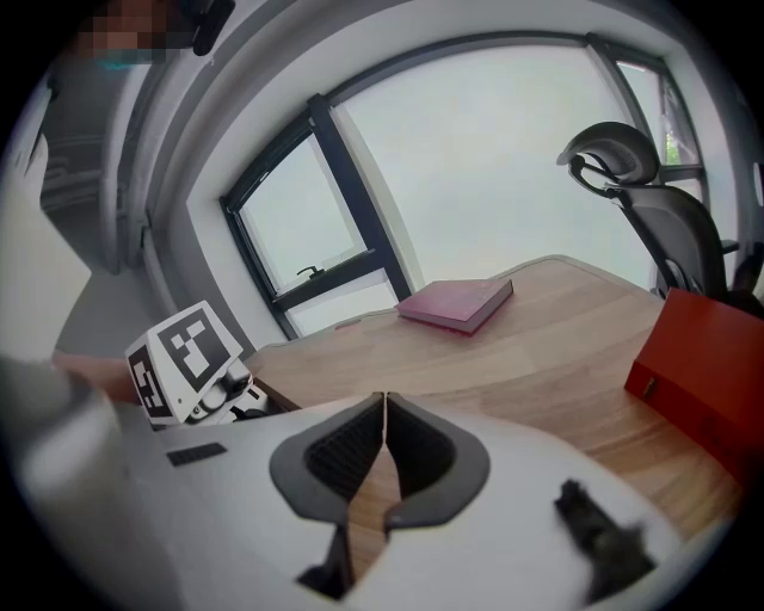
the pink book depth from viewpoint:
31.9 centimetres
